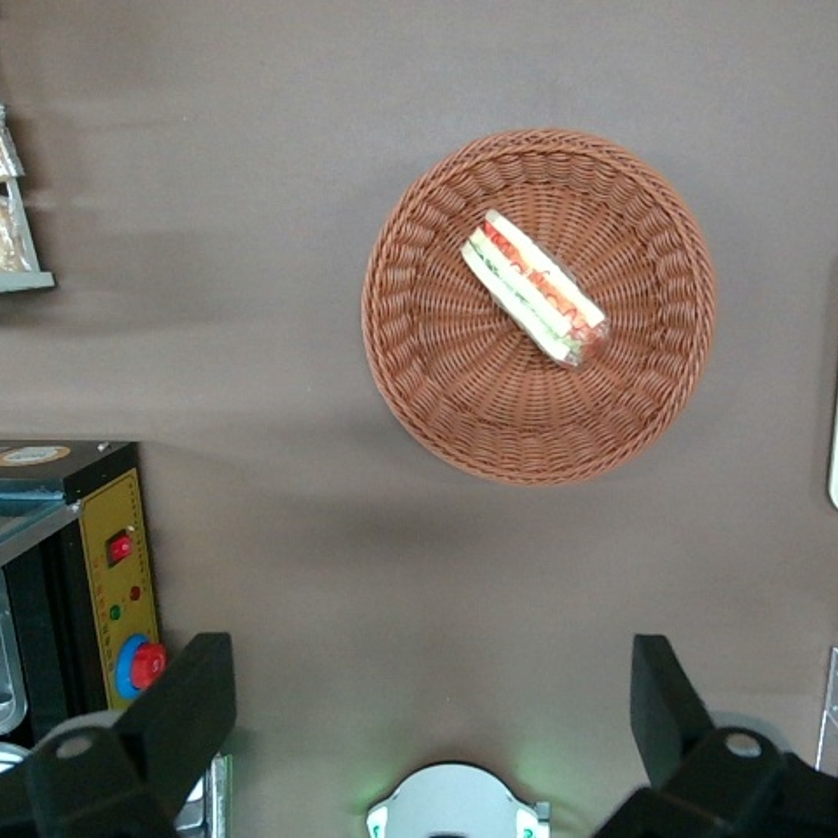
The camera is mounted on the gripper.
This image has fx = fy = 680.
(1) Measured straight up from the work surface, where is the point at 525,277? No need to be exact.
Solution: 9 cm
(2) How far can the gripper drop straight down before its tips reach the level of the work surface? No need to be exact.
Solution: 48 cm
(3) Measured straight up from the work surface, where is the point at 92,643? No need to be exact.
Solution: 12 cm
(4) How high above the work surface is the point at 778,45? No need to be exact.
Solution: 0 cm
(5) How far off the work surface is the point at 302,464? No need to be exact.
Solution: 0 cm
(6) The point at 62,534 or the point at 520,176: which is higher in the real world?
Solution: the point at 62,534
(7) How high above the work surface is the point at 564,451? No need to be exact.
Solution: 3 cm
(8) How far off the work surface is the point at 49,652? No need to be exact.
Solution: 13 cm
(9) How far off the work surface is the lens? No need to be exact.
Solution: 63 cm
